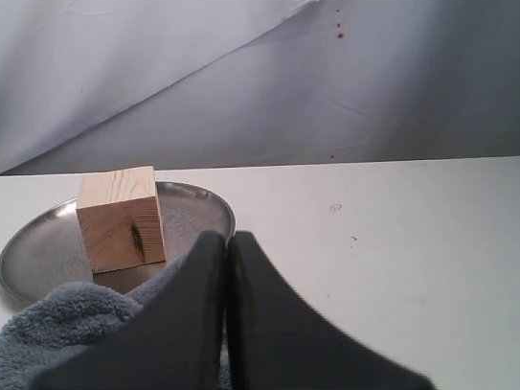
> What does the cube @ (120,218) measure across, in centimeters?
It's about 8.0 centimeters across.
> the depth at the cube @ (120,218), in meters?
It's 0.484 meters away.
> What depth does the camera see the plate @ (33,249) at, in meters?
0.555 meters, roughly.
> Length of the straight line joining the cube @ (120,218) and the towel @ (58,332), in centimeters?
It's about 20.8 centimeters.
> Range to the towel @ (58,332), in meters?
The towel @ (58,332) sits about 0.280 meters away.
